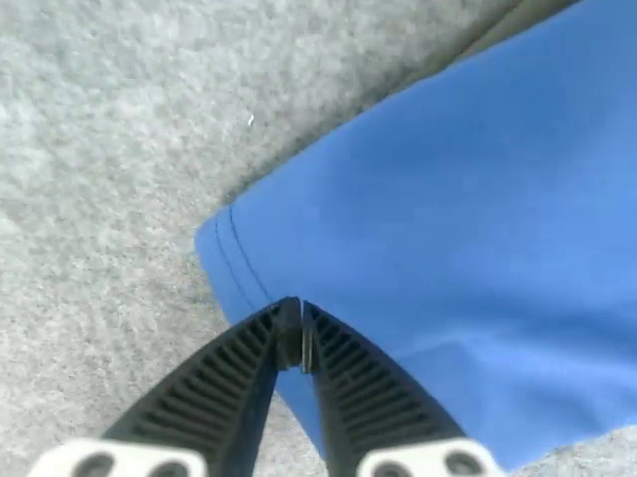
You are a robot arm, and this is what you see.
<question>At what distance from the camera does the spot at (299, 291) appear? (in centimetres) Round it.</question>
<answer>15 cm.</answer>
<question>Estimate depth: the spot at (622, 384). (in centimetres) Round it.</question>
<answer>15 cm.</answer>
<question>Length of the straight line joining the spot at (568, 76) and the spot at (15, 332)? (in centimetres) Round it.</question>
<answer>24 cm.</answer>
<question>Which one is less deep in the scene, the spot at (568, 76) or the spot at (15, 332)?</question>
<answer>The spot at (568, 76).</answer>
